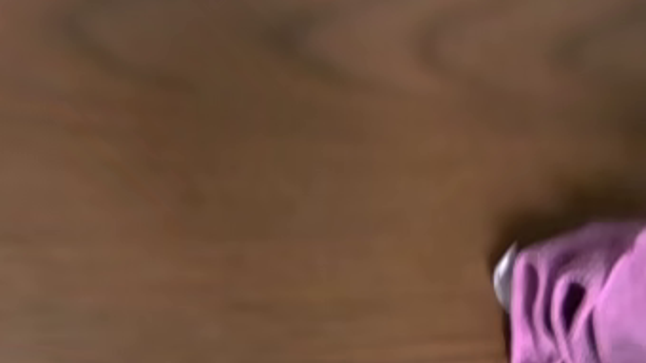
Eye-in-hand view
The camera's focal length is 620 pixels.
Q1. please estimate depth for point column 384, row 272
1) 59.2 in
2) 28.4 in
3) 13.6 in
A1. 3

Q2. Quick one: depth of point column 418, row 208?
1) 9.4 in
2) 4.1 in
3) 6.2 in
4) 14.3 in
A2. 4

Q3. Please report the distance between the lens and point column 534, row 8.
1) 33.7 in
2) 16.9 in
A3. 2

